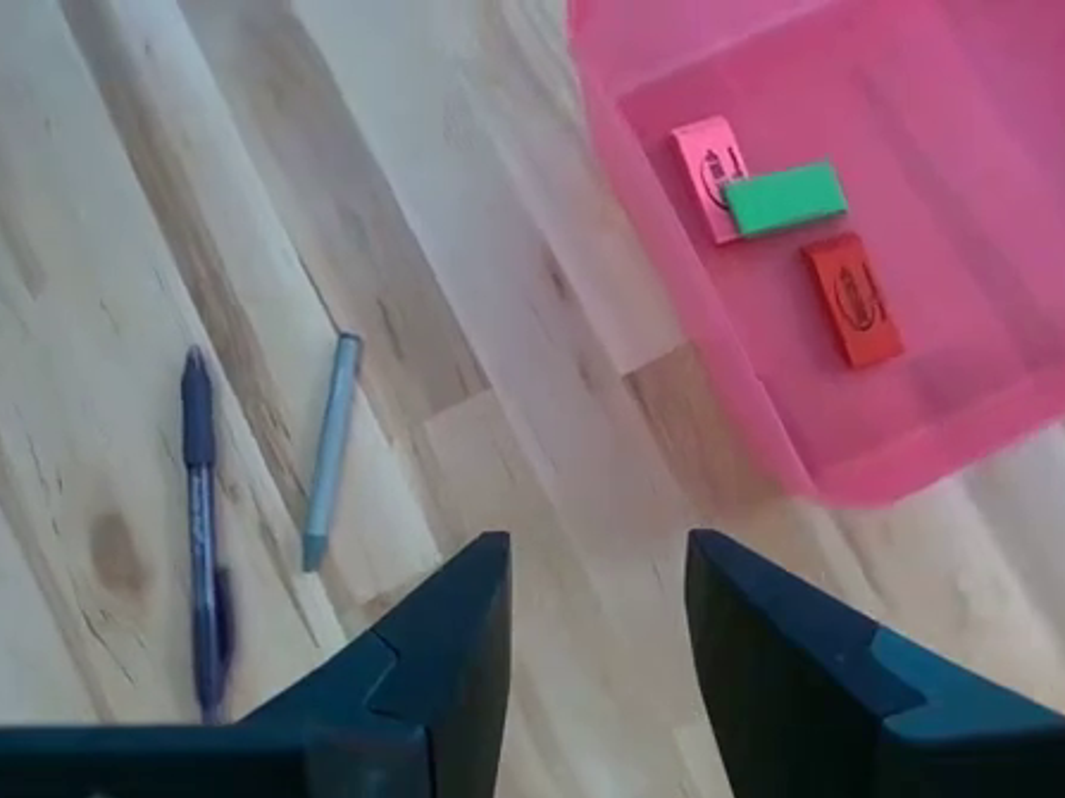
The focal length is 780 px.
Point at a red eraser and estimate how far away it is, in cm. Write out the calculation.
Position in the image: (861, 318)
Endpoints: (829, 239), (878, 361)
Apparent span = √((878 - 829)² + (361 - 239)²) = 131 px
Actual span ≈ 4.9 cm
Distance from the camera = focal length · actual span / apparent span = 780 · 4.9 / 131 = 29.2 cm
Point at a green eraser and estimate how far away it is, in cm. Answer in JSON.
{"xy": [792, 198], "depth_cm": 28.4}
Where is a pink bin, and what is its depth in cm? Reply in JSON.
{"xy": [1047, 134], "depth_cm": 29.6}
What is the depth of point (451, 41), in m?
0.314
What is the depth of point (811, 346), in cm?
28.8
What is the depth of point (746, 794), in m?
0.085
